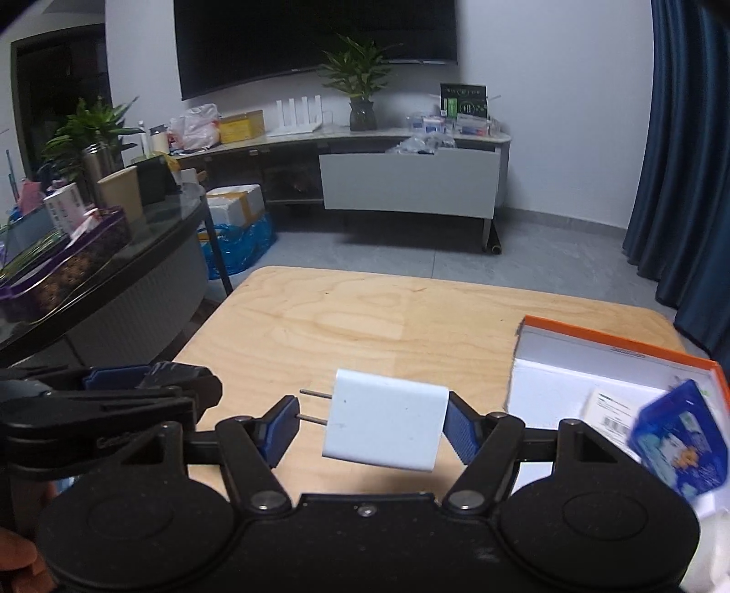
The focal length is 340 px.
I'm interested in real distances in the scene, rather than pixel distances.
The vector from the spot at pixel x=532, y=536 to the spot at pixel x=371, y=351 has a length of 271 millimetres.
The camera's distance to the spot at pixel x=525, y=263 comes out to 1160 millimetres.
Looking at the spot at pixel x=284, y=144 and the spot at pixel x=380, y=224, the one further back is the spot at pixel x=380, y=224.
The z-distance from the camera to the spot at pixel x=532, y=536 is 43 millimetres.
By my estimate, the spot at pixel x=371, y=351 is 313 millimetres from the camera.
